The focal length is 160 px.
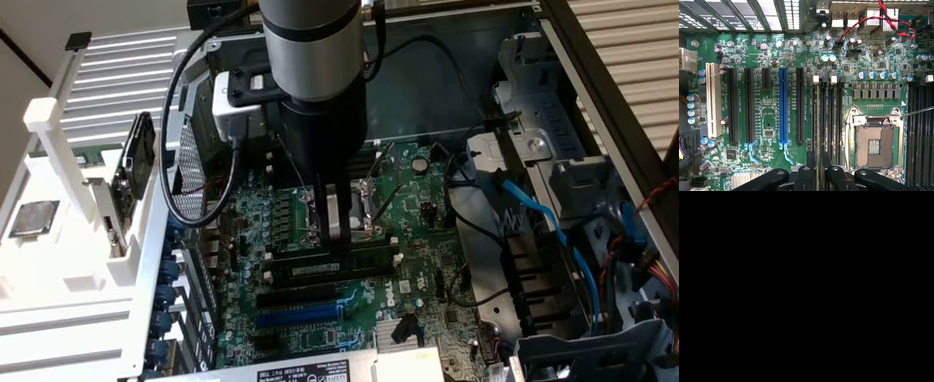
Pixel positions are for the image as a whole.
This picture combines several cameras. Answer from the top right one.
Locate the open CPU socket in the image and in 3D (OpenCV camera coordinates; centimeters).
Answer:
(874,143), at (8.9, 6.0, 20.3)

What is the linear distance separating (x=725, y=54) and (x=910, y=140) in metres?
0.261

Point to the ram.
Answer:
[817, 127]

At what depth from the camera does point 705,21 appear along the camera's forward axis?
0.161 meters

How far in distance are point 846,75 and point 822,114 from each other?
5.8 centimetres

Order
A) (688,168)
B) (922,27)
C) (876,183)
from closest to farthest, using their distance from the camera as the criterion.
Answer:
(876,183)
(688,168)
(922,27)

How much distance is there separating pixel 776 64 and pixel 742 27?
5.5cm

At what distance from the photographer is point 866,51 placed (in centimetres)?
19.8

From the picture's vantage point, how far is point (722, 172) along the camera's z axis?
197 millimetres

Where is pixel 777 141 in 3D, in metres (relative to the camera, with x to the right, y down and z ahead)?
(-0.036, 0.056, 0.200)

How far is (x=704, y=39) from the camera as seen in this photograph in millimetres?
188

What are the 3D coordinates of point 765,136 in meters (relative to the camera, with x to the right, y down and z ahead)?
(-0.051, 0.049, 0.198)

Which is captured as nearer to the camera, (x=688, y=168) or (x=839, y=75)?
(x=688, y=168)

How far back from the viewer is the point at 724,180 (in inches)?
7.82

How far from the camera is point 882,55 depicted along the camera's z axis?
0.199m

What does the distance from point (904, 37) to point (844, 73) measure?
3.54 inches

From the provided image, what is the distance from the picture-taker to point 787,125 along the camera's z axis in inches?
7.75

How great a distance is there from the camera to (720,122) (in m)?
0.186

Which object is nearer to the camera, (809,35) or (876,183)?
(876,183)
